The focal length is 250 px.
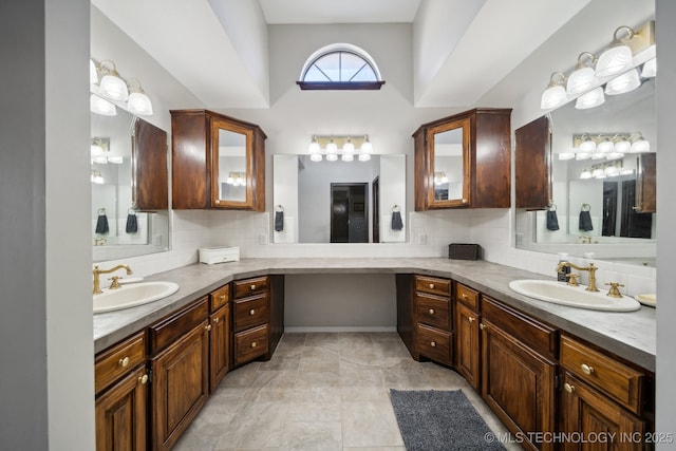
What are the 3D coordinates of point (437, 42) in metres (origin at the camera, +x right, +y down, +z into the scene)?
(0.81, -1.48, 2.04)

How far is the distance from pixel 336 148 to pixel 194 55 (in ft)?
4.77

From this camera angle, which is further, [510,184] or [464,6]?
[510,184]

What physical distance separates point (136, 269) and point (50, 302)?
1.44m

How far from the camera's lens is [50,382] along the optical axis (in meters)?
0.59

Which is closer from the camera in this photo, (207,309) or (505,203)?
(207,309)

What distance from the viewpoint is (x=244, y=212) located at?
2.81 metres

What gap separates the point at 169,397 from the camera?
130 centimetres

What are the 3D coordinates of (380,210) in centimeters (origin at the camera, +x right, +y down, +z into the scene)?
(48, -17, 285)

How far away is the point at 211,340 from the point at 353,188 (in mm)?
1951

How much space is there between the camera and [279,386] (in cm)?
193

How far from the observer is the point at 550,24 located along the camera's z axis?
1556 millimetres

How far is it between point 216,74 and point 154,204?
118 centimetres

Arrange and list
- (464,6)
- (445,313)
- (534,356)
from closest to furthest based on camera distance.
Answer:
1. (534,356)
2. (464,6)
3. (445,313)

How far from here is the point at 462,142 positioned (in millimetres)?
2318

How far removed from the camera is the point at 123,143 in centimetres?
173

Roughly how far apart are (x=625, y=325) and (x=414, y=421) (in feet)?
3.97

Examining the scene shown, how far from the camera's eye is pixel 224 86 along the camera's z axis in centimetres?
227

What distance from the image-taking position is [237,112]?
2756mm

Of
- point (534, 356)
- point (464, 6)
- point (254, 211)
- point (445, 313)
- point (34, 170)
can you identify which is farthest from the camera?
point (254, 211)

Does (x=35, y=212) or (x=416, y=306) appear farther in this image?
(x=416, y=306)

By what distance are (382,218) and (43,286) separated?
2.56m

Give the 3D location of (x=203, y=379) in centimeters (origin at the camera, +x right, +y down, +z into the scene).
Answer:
(-87, 100, 163)
